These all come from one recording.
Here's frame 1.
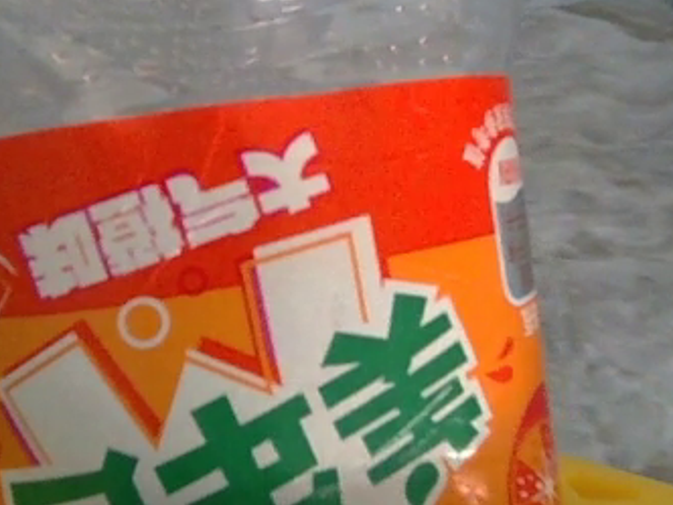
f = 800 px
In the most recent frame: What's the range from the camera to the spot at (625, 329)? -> About 60.3 centimetres.
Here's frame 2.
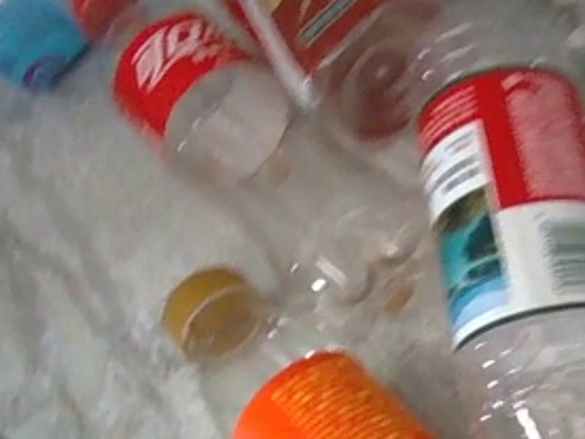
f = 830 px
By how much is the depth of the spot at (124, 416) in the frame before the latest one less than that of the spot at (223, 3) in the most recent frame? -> 32.8 centimetres.
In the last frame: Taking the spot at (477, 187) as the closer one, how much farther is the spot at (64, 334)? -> About 16.0 centimetres.
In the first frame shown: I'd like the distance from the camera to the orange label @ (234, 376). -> About 5.2 centimetres.
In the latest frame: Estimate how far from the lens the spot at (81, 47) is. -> About 47.8 centimetres.
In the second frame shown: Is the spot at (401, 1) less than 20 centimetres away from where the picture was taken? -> Nope.
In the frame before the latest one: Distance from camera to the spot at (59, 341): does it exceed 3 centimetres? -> Yep.
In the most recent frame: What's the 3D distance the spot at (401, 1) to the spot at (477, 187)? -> About 8.9 centimetres.
